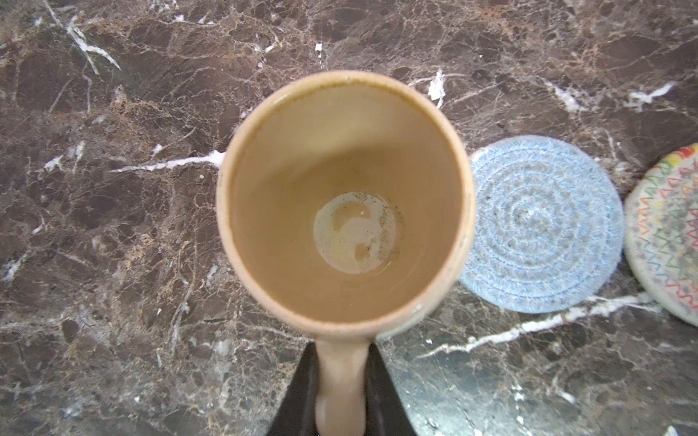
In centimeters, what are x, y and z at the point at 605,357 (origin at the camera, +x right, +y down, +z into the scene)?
(15.9, 7.8, 14.6)

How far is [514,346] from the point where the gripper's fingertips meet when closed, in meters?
0.128

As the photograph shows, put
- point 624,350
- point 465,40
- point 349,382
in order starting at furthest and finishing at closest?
point 465,40 → point 624,350 → point 349,382

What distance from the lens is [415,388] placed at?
0.517ft

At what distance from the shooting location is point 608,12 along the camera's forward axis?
0.550 feet

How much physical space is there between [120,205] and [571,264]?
1.086 ft

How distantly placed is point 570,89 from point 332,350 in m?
0.218

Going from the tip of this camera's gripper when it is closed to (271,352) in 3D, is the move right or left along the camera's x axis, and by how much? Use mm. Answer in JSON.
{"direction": "left", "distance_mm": 48}

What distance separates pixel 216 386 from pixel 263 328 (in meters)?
0.051

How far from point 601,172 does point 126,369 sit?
355 millimetres

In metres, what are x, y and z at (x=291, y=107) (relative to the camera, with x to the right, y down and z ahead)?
(-0.018, -0.038, 0.091)

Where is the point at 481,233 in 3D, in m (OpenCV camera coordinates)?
(0.092, 0.009, 0.158)

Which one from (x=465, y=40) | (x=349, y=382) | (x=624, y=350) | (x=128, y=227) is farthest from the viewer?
(x=128, y=227)

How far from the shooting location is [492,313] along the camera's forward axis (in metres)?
0.157

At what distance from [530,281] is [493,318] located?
1.22 inches

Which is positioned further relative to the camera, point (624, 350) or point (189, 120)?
point (189, 120)

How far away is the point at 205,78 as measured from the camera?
206 millimetres

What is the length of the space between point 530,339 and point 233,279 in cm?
20.4

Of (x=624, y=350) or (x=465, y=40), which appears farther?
(x=465, y=40)

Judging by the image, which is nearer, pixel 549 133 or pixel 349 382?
pixel 349 382

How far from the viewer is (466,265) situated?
0.157m

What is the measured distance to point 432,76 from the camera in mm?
180

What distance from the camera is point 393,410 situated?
60 mm

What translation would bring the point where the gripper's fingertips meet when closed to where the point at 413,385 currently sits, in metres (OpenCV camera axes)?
(0.048, 0.051, 0.064)

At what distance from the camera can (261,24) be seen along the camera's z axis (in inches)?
8.07

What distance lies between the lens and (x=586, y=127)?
0.162m

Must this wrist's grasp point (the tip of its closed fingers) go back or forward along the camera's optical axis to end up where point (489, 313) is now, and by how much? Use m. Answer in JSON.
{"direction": "forward", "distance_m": 0.063}
